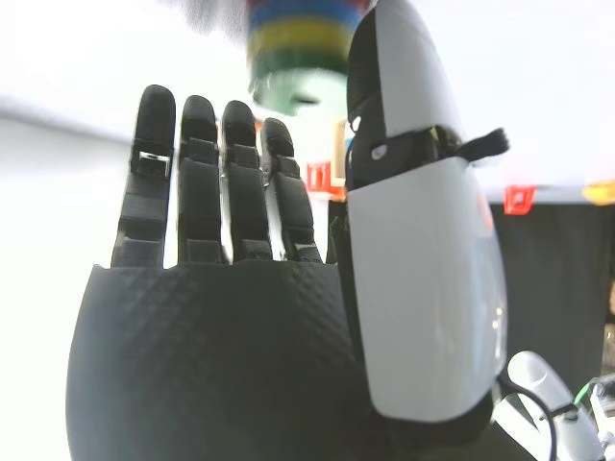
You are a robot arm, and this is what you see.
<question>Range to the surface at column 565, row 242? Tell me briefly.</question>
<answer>The camera is 34.5 in from the surface at column 565, row 242.</answer>
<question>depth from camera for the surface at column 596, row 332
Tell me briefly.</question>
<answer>Around 33.2 in.</answer>
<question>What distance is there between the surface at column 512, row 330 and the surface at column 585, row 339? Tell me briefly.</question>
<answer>~8.5 in</answer>
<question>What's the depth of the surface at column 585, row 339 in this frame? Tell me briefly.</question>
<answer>Estimated at 33.1 in.</answer>
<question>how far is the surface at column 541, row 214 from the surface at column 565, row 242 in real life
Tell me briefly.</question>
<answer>About 4.3 in, straight-line.</answer>
